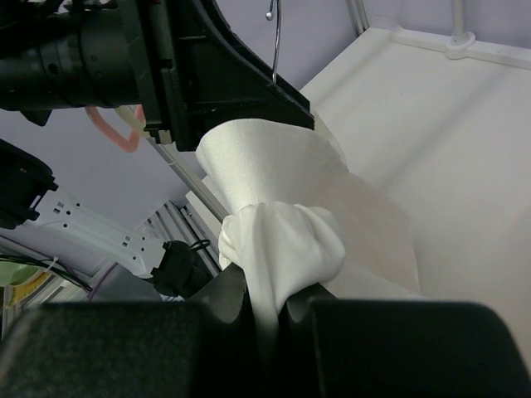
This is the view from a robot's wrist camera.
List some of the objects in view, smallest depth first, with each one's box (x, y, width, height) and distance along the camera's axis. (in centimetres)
1. white pipe stand: [445, 0, 30, 60]; 68.8 cm
2. yellow object: [7, 272, 44, 34]; 94.7 cm

